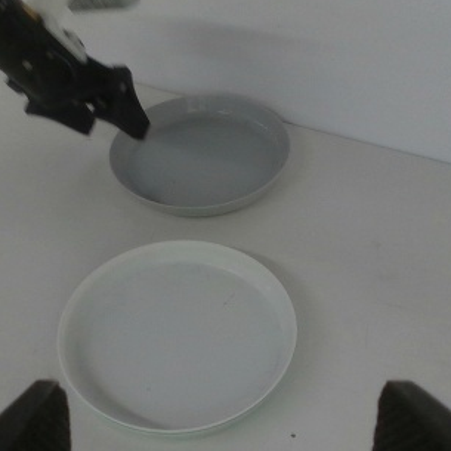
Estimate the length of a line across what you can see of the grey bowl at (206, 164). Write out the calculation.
True size ≈ 18.4 cm
Opposite edges: (111, 165), (289, 147)
Apparent size = √((289 − 111)² + (165 − 147)²) = 179 px
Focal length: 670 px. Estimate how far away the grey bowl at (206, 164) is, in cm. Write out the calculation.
Depth = focal length × true size ÷ apparent size = 670 × 18.4 ÷ 179 = 68.9 cm
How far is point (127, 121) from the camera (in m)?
0.628
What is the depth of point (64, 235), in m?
0.632
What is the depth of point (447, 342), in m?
0.517
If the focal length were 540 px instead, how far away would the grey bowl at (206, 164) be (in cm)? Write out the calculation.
Depth = focal length × true size ÷ apparent size = 540 × 18.4 ÷ 179 = 55.5 cm
